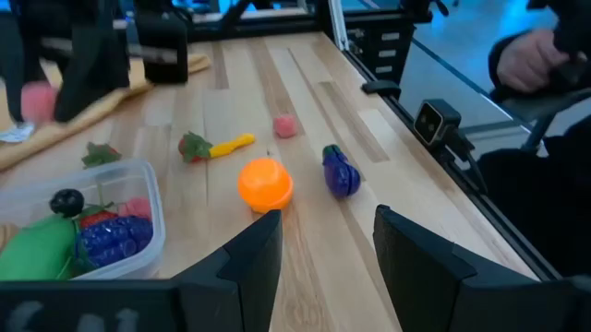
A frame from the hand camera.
Query: Which direction in the camera image, left or right, would you advise sending the gripper so it ends up farther from the small strawberry seen at (194, 146)?
a: right
b: left
Result: a
Query: To hide the small strawberry seen at (194, 146), which half of the photo should you cover, the left or right?
a: left
b: right
Result: a
